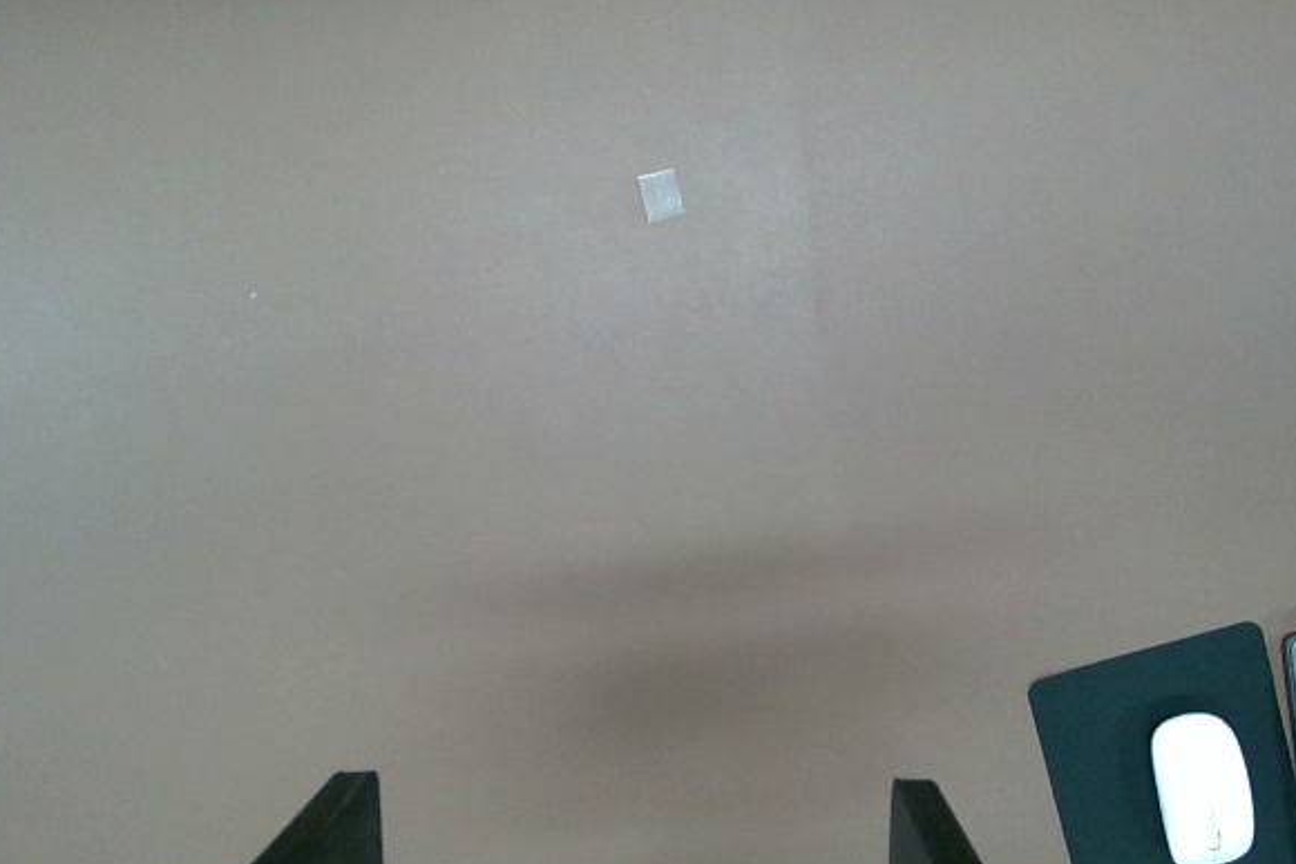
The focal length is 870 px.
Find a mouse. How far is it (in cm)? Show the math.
Pixel: (1201, 766)
Opposite edges: (1157, 798), (1247, 780)
Span in the image = sqrt((1247 - 1157)**2 + (798 - 780)**2) = 92 px
Real span ~ 6.0 cm
Depth = focal length * real span / span in the image = 870 * 6.0 / 92 = 56.7 cm
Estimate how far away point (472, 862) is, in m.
0.622
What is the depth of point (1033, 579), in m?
0.583
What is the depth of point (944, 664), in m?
0.592
